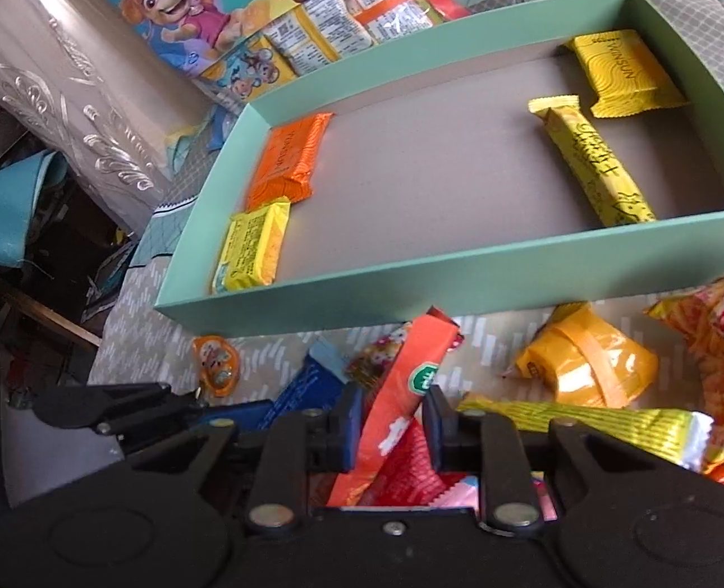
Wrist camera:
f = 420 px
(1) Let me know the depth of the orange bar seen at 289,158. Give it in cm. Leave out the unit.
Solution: 34.8
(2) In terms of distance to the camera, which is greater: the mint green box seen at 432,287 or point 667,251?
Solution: mint green box seen at 432,287
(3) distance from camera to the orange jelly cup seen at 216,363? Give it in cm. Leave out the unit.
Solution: 28.0
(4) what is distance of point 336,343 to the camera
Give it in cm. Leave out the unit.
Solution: 25.6
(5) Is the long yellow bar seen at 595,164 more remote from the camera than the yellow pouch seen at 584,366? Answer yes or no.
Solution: yes
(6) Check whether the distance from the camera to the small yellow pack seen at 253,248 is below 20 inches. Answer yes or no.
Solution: yes
